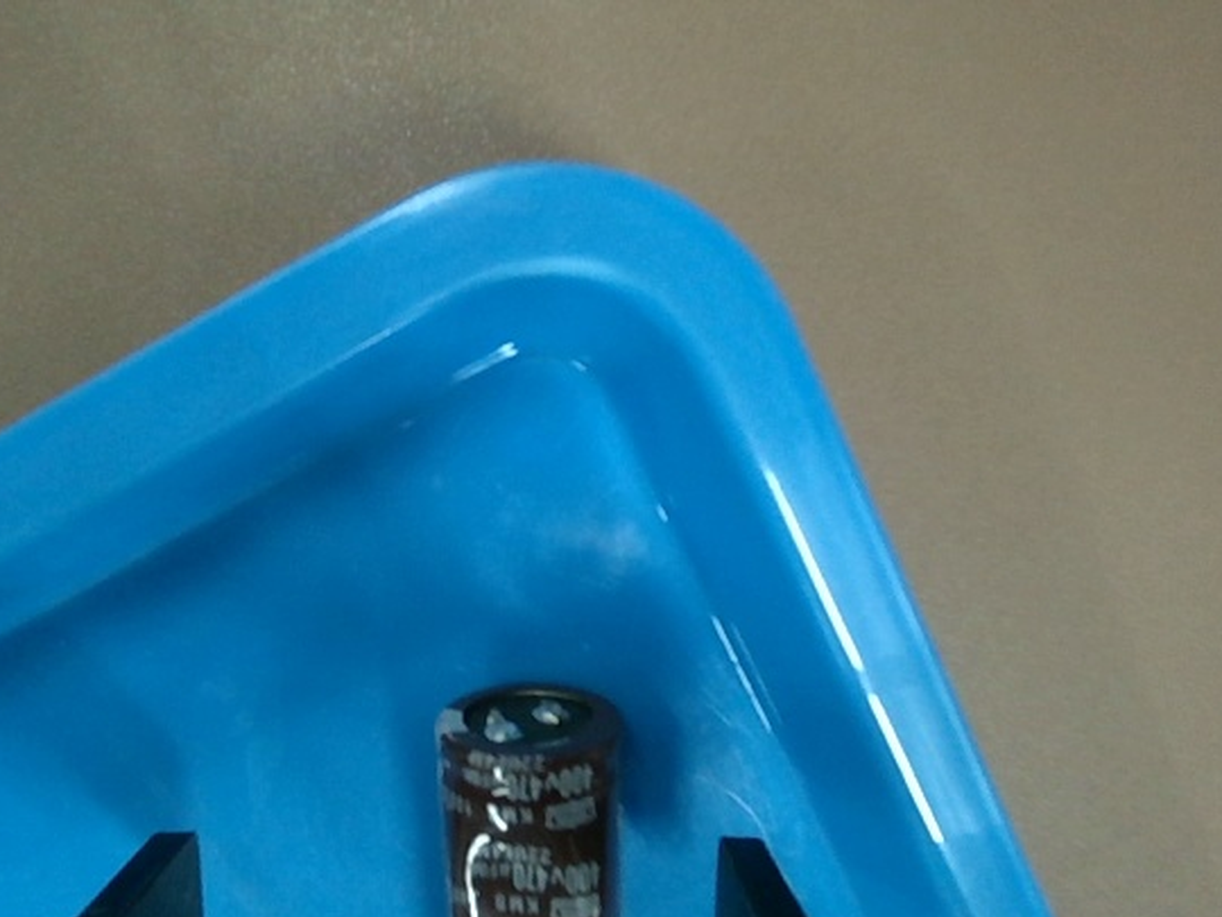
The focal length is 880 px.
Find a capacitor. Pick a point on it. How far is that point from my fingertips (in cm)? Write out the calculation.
Where the fingertips would meet: at (458, 885), depth ≈ 16.4 cm
Capacitor: at (530, 752), depth ≈ 12.9 cm
Ahead = object depth - fingertip depth = 12.9 - 16.4 = -3.5 cm
Right of the fingertips ≈ 1.3 cm
Down from the fingertips ≈ -3.3 cm
Straight-line distance = √(ahead² + right² + down²) = √((-3.5)² + 1.3² + (-3.3)²) = 5.0 cm
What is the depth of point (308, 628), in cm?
15.1
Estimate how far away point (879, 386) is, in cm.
14.7
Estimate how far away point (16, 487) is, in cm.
11.5
